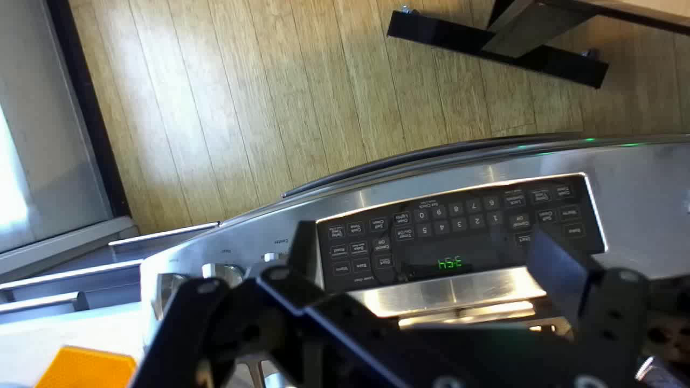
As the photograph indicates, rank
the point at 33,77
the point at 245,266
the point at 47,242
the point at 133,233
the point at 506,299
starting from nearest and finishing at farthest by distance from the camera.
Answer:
the point at 506,299
the point at 245,266
the point at 47,242
the point at 33,77
the point at 133,233

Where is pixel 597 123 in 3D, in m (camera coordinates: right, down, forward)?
(0.789, -0.230, 1.255)

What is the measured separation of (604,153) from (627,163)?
0.024m

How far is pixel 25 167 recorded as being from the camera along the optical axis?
121.8 cm

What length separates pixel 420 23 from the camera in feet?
4.038

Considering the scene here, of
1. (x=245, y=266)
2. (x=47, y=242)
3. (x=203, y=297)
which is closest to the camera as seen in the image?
(x=203, y=297)

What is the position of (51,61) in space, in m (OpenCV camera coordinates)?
(-1.021, -0.462, 1.364)

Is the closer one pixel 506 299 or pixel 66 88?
pixel 506 299

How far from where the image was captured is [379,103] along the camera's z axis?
4.296ft

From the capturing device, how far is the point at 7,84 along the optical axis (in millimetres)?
1212

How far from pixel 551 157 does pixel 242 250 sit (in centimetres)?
36.1

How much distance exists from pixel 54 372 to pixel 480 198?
0.590 meters

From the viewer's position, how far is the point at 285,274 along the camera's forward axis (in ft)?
0.377

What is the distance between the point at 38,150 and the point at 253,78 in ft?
2.363

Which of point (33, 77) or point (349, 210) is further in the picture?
point (33, 77)

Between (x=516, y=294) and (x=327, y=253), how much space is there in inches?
8.09

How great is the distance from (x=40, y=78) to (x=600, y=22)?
179.6cm

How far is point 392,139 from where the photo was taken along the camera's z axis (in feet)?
4.348

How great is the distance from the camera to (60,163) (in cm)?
132.8

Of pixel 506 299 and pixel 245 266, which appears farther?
pixel 245 266

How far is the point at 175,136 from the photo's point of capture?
56.09 inches

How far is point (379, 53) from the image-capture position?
1283mm

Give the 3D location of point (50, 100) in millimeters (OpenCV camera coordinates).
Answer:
(-1002, -321, 1334)
